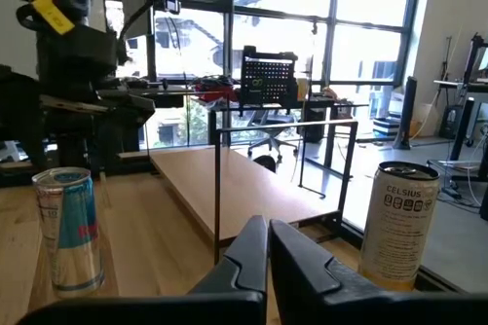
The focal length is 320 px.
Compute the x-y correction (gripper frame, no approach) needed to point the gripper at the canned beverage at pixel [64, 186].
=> 176 mm left, 54 mm down.
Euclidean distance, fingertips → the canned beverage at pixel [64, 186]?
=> 251 mm.
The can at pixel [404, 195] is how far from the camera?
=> 284 mm.
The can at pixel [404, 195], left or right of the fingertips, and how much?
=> 134 mm right.
